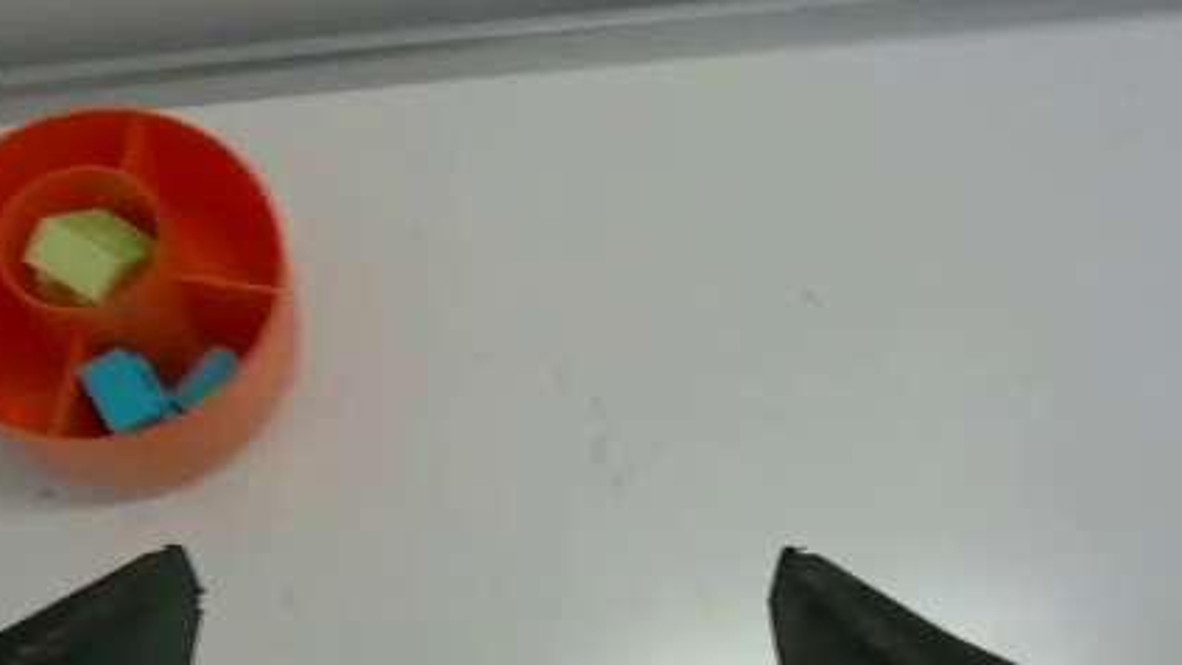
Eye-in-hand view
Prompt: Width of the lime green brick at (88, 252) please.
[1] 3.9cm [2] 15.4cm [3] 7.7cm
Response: [1]

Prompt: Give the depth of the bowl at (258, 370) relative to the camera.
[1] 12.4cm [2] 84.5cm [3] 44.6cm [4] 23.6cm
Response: [3]

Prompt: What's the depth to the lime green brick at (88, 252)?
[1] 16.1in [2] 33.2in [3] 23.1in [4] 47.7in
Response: [1]

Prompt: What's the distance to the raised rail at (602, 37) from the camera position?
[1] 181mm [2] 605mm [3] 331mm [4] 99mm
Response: [2]

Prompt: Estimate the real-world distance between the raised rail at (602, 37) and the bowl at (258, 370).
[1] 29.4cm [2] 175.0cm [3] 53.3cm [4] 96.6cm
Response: [1]

